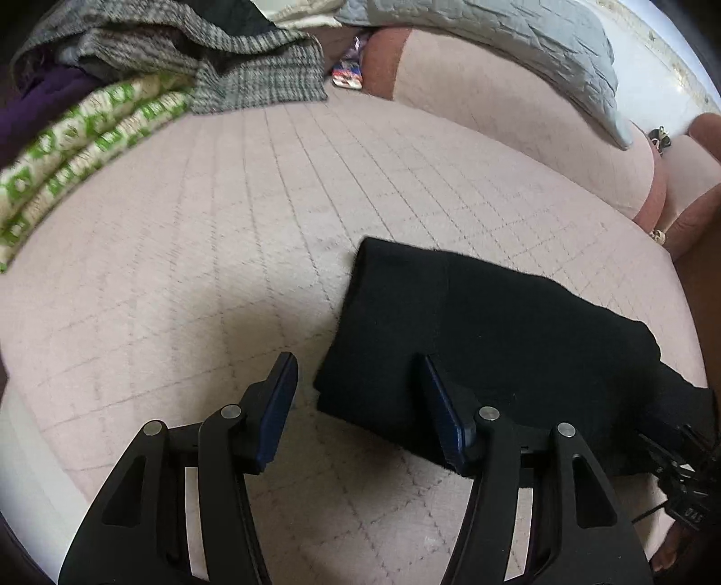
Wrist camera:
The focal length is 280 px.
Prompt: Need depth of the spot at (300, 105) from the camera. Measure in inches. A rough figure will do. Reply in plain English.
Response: Seen from the camera, the spot at (300, 105) lies at a depth of 15 in.

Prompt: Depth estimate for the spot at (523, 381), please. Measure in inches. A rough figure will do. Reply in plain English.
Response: The camera is separated from the spot at (523, 381) by 5 in.

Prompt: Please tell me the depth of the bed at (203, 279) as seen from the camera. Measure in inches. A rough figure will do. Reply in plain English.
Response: Judging by eye, the bed at (203, 279) is 7 in from the camera.

